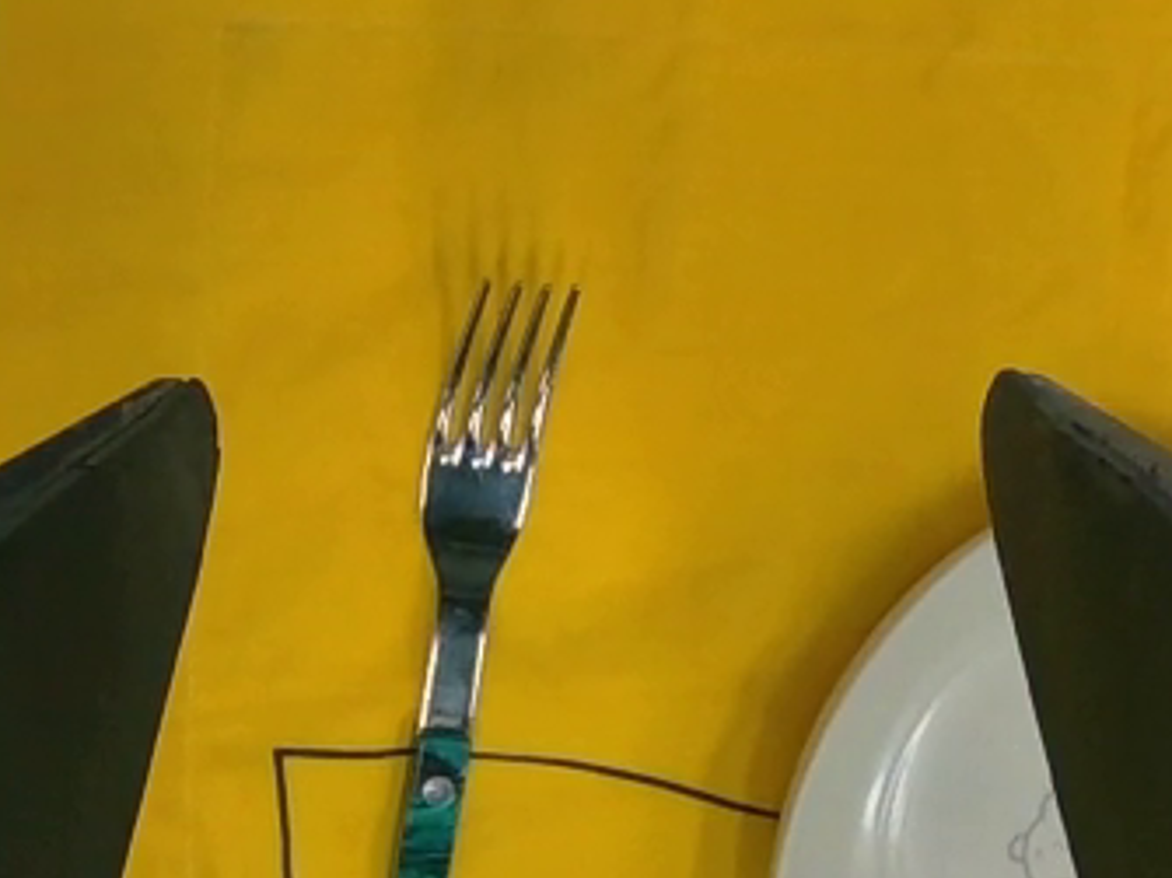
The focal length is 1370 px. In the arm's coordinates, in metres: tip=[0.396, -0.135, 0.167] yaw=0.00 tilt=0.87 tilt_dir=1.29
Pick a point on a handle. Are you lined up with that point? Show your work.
Handle: at (439, 750)
Going straight down, the gripper lands at: (394, 301)
Gap right in the picture ≈ 0.007 m
Gap up in the picture ≈ -0.097 m
Picture right, in the arm's axes = (cos(yaw), sin(yaw)) = (cos(0.00), sin(0.00)) = (1.000, 0.000)
Picture up, in the arm's axes = (-sin(yaw), cos(yaw)) = (0.000, 1.000)
Move = gap right × picture right + gap up × picture up = 0.007 × (1.000, 0.000) + (-0.097) × (0.000, 1.000) = (0.007, -0.097) m
Target = tip + move = (0.396, -0.135) + (0.007, -0.097) = (0.403, -0.232) m
Distance to move = √(0.007² + (-0.097)²) = 0.097 m
Lined up (within 0.02 m)? 0.097 ≥ 0.02, so no
